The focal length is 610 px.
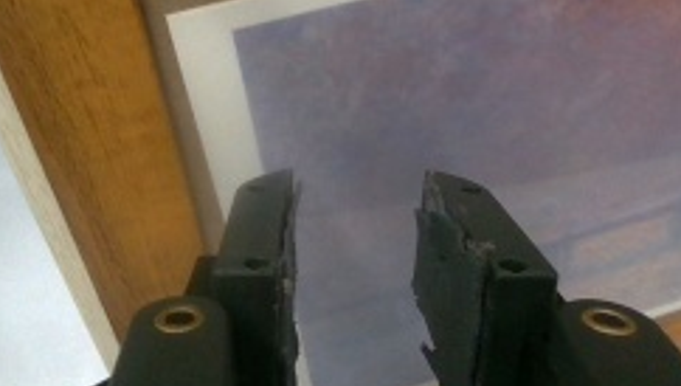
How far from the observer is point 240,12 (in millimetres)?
87

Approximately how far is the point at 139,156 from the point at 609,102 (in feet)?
0.336

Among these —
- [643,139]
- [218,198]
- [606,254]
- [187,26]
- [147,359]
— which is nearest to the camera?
[147,359]

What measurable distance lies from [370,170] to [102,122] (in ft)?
0.193

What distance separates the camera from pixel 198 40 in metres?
0.086

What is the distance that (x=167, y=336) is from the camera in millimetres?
65

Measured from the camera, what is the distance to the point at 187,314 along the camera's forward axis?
7.0cm

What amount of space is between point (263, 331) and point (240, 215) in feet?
0.069

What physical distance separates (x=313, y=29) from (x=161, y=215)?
0.124 feet

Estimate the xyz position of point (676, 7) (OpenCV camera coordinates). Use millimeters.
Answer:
(74, -41, 140)

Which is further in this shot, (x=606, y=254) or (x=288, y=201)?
(x=606, y=254)

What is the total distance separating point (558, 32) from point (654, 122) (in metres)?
0.037

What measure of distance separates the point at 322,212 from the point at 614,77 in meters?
0.068

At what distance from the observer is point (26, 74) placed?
0.254 ft

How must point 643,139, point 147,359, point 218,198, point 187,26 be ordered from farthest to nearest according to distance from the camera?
point 643,139
point 218,198
point 187,26
point 147,359

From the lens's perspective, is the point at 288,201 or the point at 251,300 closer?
the point at 251,300

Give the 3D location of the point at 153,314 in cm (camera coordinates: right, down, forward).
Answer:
(-2.2, 1.4, 6.9)

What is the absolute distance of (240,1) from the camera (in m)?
0.086

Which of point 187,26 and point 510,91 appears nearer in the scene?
point 187,26

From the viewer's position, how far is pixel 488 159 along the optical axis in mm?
139

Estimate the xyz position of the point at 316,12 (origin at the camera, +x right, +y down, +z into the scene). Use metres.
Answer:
(-0.004, -0.027, 0.091)

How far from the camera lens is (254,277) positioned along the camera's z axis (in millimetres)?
74

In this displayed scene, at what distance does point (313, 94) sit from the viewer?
103 mm
